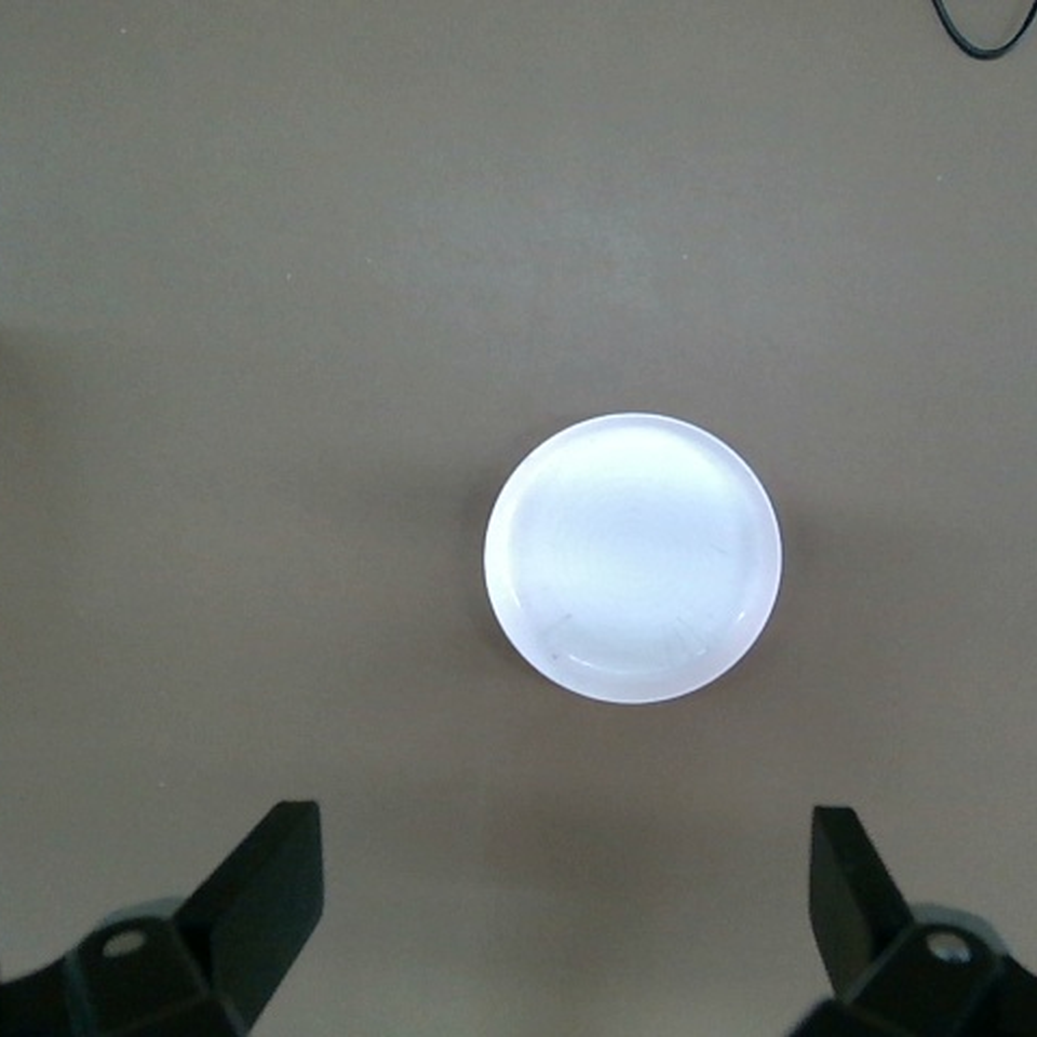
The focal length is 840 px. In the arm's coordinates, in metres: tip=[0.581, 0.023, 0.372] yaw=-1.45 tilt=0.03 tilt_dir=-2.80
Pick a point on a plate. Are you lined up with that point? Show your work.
Plate: at (631, 539)
Spot straight below the gripper: (602, 531)
Error right in the picture ~ 0.019 m
Error up in the picture ~ -0.005 m
Picture right, in the arm's axes = (cos(yaw), sin(yaw)) = (cos(-1.45), sin(-1.45)) = (0.121, -0.993)
Picture up, in the arm's axes = (-sin(yaw), cos(yaw)) = (0.993, 0.121)
Move = error right * picture right + error up * picture up = 0.019 * (0.121, -0.993) + (-0.005) * (0.993, 0.121) = (-0.003, -0.019) m
New position = tip + move = (0.581, 0.023) + (-0.003, -0.019) = (0.578, 0.004) m
Distance to move = sqrt((-0.003)**2 + (-0.019)**2) = 0.019 m
Lined up (within 0.02 m)? 0.019 < 0.02, so yes
